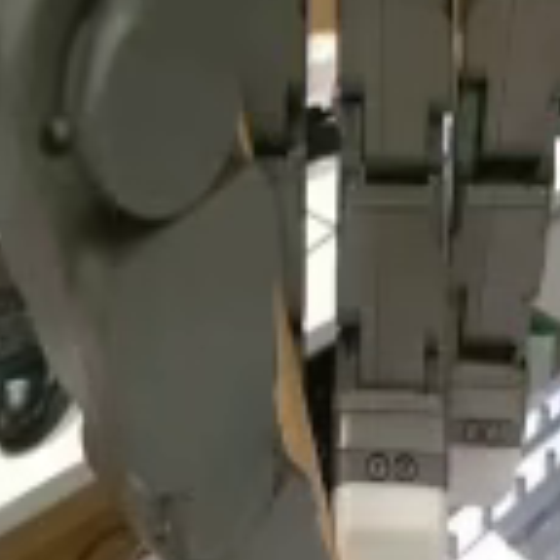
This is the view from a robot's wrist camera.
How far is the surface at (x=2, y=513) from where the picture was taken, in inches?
The distance between the lens and the surface at (x=2, y=513) is 20.7 inches.

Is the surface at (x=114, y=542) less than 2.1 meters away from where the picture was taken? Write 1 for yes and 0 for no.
1

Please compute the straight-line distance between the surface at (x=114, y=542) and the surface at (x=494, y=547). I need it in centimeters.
The distance separating the surface at (x=114, y=542) and the surface at (x=494, y=547) is roughly 149.4 centimeters.

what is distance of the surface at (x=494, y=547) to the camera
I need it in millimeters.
The depth of the surface at (x=494, y=547) is 311 millimeters.

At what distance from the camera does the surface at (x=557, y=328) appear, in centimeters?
Measured from the camera, the surface at (x=557, y=328) is 96.5 centimeters away.

